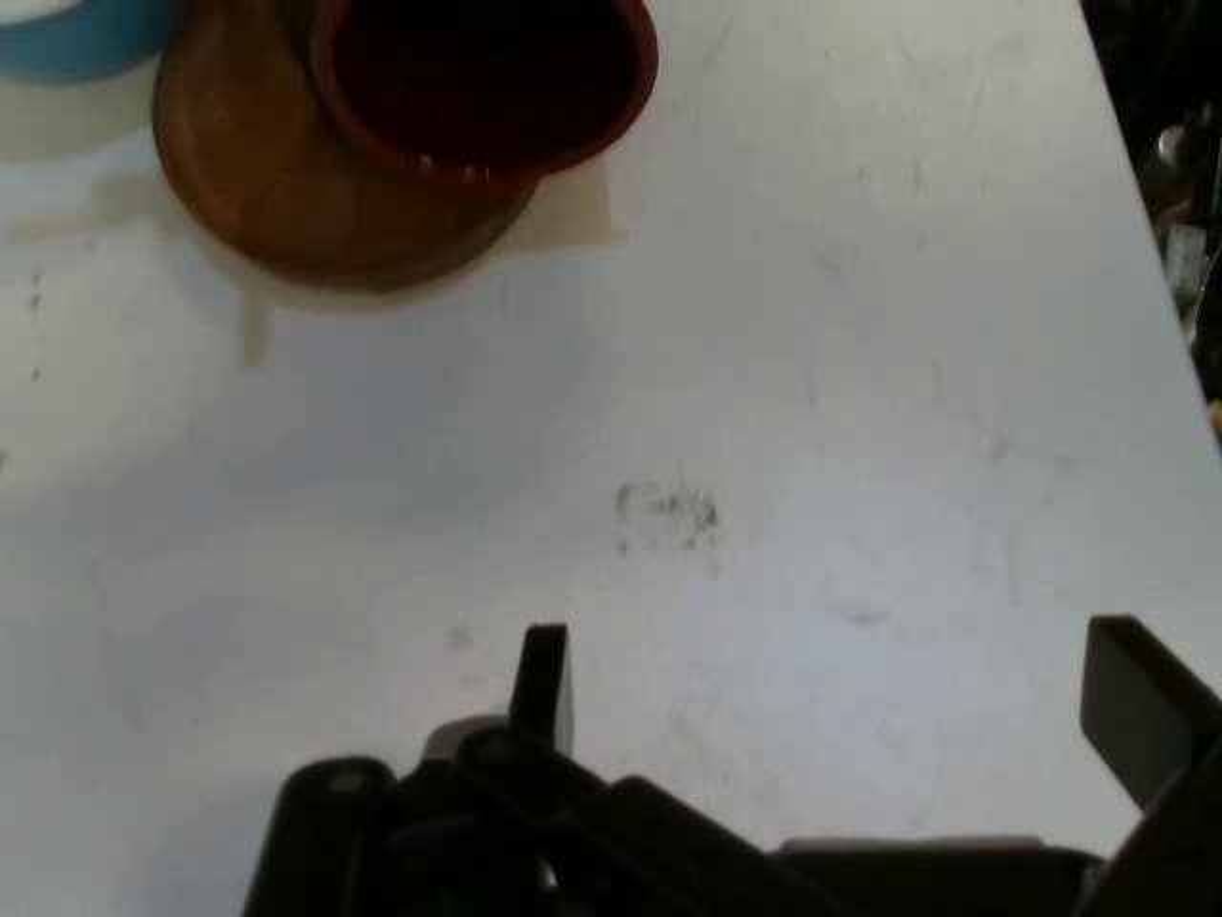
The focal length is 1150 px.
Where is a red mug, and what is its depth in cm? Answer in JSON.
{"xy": [468, 90], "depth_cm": 38.6}
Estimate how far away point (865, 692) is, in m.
0.364
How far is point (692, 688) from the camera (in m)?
0.368
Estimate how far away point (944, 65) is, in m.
0.428
